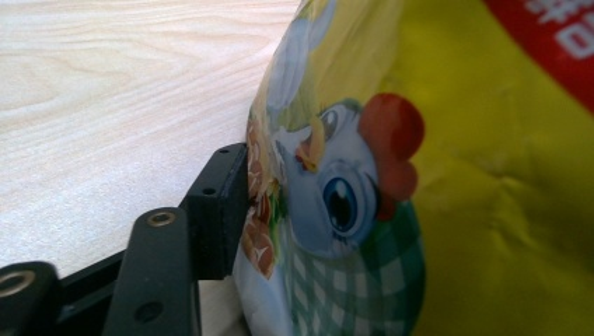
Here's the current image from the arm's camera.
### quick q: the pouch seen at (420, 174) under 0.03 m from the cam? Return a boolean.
False

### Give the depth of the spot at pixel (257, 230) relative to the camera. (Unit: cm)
10.0 cm.

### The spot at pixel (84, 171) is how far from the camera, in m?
0.119 m.

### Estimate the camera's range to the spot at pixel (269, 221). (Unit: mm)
93 mm.

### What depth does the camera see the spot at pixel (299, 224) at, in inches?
3.0 in.

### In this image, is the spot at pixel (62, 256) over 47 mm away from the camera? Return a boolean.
True

